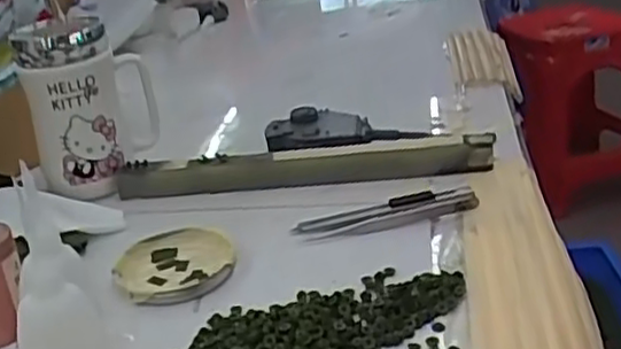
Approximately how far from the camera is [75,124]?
0.604m

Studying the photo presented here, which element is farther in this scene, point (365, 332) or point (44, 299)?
point (365, 332)

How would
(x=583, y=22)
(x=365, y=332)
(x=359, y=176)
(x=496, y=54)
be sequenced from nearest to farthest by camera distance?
(x=365, y=332), (x=359, y=176), (x=496, y=54), (x=583, y=22)

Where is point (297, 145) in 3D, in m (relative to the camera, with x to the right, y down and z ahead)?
(-0.010, -0.024, 0.632)

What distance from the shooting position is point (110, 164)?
631 millimetres

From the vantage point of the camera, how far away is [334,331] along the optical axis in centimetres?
42.8

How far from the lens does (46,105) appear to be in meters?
0.589

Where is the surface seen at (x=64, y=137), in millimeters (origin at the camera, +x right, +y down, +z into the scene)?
(-195, -30, 611)

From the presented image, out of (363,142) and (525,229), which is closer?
(525,229)

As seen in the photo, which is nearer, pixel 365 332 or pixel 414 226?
pixel 365 332

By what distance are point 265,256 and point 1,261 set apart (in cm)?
16.7

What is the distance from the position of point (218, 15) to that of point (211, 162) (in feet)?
2.113

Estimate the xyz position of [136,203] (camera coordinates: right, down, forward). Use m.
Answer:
(-0.139, 0.023, 0.615)

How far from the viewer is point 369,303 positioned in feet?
1.504

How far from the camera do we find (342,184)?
0.607 meters

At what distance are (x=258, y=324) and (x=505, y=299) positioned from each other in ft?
0.463

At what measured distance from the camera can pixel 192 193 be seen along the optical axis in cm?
62.1

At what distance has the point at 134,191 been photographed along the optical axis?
2.037ft

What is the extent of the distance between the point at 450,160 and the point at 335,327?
218mm

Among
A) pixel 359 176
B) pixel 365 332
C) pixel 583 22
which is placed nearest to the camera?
pixel 365 332

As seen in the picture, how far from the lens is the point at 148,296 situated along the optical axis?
1.597ft

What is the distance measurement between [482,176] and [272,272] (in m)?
0.190

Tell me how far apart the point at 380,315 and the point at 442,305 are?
0.119 ft
